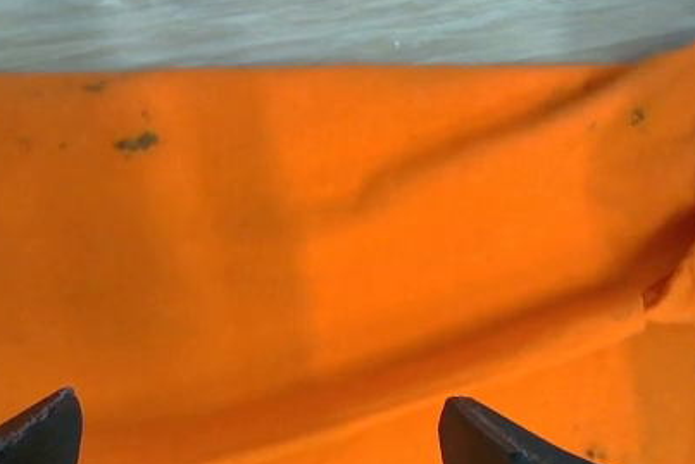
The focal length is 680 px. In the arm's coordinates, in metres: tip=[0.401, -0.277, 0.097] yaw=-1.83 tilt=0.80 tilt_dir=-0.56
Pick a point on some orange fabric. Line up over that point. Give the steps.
Orange fabric: at (262, 264)
Where the gripper would land: (197, 351)
Error right in the picture ≈ 0.022 m
Error up in the picture ≈ 0.027 m
Picture right, in the arm's axes = (cos(yaw), sin(yaw)) = (cos(-1.83), sin(-1.83)) = (-0.256, -0.967)
Picture up, in the arm's axes = (-sin(yaw), cos(yaw)) = (0.967, -0.256)
Move = error right * picture right + error up * picture up = 0.022 * (-0.256, -0.967) + 0.027 * (0.967, -0.256) = (0.020, -0.028) m
Goal = tip + move = (0.401, -0.277) + (0.020, -0.028) = (0.421, -0.305) m
Distance to move = sqrt(0.020^2 + (-0.028)^2) = 0.034 m
Lined up before moving (within 0.02 m)? 0.034 >= 0.02, so no
